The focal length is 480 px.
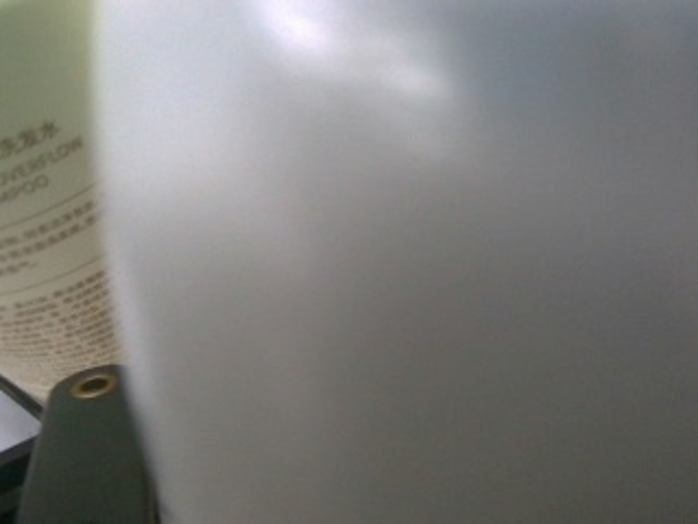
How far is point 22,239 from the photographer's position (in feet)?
0.275

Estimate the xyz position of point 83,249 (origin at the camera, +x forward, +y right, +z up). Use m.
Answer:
(0.075, -0.042, 0.002)

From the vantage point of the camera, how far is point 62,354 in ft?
0.288

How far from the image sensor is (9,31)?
6.5cm

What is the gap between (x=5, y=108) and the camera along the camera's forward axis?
0.069 m

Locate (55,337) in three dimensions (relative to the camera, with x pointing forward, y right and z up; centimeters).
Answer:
(8.5, -5.3, -1.4)

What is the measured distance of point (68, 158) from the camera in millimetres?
66

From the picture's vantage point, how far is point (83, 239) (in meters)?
0.073

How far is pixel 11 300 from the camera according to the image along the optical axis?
0.304 ft

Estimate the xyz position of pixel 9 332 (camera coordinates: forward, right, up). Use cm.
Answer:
(10.1, -7.3, -1.5)

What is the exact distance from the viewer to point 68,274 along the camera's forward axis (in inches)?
3.10

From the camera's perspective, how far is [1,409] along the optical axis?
0.704ft
